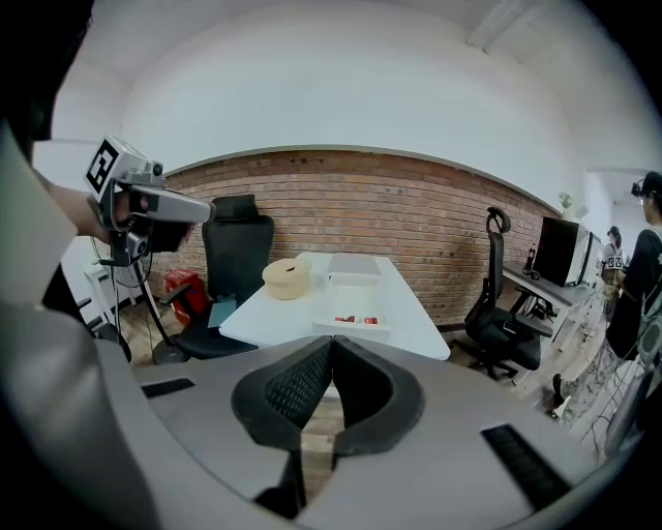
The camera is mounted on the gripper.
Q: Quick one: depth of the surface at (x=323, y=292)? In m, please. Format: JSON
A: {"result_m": 0.585}
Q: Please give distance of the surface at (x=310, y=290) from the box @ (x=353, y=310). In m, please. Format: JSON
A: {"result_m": 0.220}
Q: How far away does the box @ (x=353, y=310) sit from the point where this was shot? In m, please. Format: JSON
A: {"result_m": 0.426}
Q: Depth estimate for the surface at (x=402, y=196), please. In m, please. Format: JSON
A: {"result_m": 0.978}
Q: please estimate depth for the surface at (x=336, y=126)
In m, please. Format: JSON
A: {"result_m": 0.776}
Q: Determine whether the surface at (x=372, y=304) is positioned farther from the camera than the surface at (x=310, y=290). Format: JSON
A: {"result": false}
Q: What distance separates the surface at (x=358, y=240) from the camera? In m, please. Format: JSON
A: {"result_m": 1.083}
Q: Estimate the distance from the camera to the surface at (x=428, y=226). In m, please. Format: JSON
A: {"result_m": 1.020}
